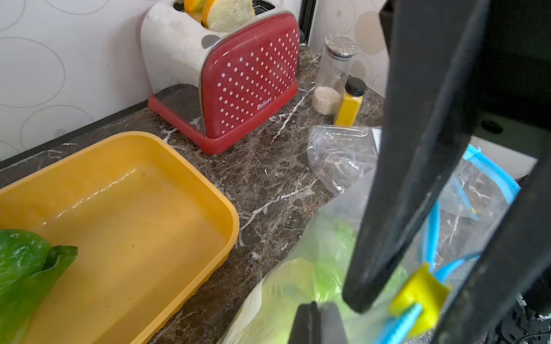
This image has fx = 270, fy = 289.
> i need the depth for the point at (152, 99)
Roughly is fine.
0.54 metres
> What is the distance between the camera and the point at (19, 340)? Roughly is fine.
0.34 metres
> which one is more distant the point at (159, 308) or the point at (288, 91)
The point at (288, 91)
> how far away is the point at (101, 136) from the camera in this shot
Roughly is fine.
0.53 metres
